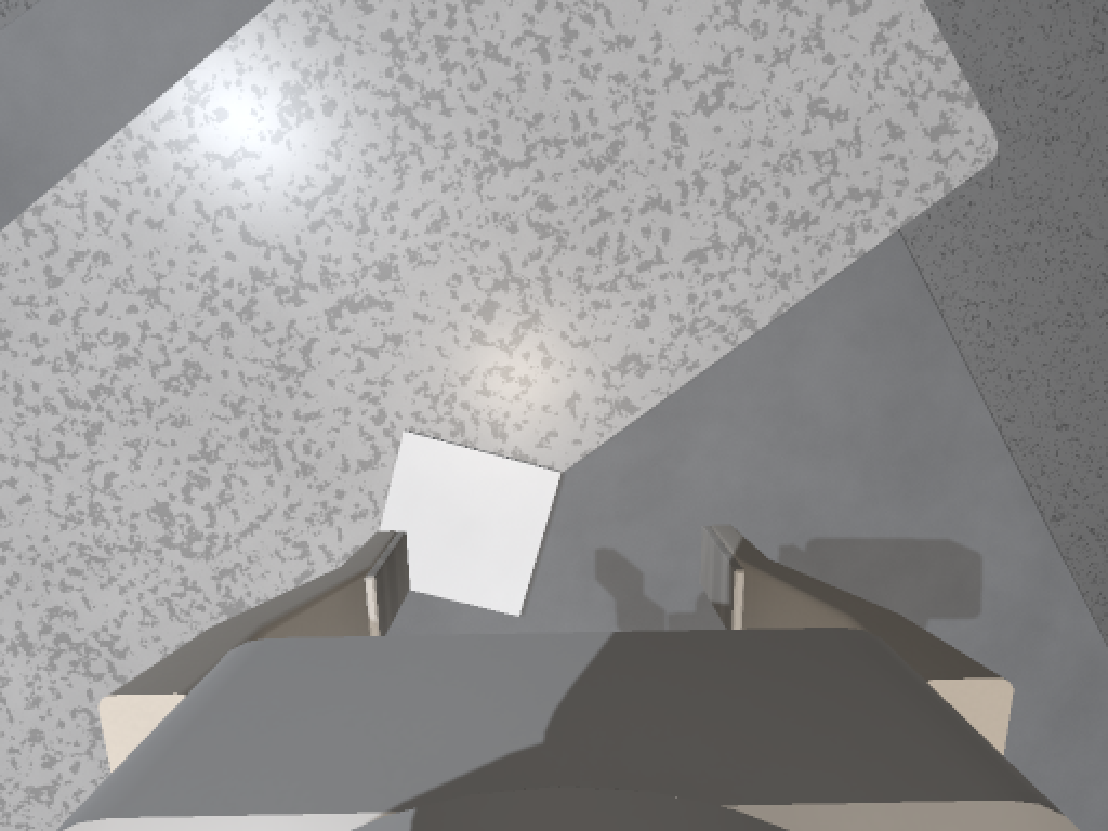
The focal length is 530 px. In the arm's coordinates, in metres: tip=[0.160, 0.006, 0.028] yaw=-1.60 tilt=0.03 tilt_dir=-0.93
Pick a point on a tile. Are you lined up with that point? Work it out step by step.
Tile: pixel (468, 520)
Where the gripper would land: (546, 453)
Offset right in the image ≈ -0.041 m
Offset up in the image ≈ -0.034 m
Image right, in the arm's axes = (cos(yaw), sin(yaw)) = (cos(-1.60), sin(-1.60)) = (-0.029, -1.000)
Image up, in the arm's axes = (-sin(yaw), cos(yaw)) = (1.000, -0.029)
Move = offset right * image right + offset up * image up = -0.041 * (-0.029, -1.000) + (-0.034) * (1.000, -0.029) = (-0.033, 0.042) m
Target = tip + move = (0.160, 0.006) + (-0.033, 0.042) = (0.127, 0.048) m
Length of the move = sqrt((-0.033)^2 + 0.042^2) = 0.053 m
Lined up (within 0.02 m)? 0.053 >= 0.02, so no
